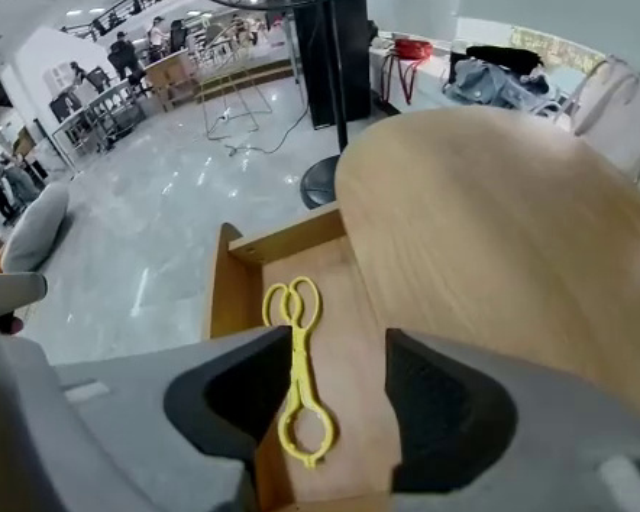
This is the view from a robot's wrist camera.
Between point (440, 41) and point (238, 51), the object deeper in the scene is point (238, 51).
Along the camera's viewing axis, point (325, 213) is 28.7 cm out.
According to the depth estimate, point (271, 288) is 31.6 cm from the camera.
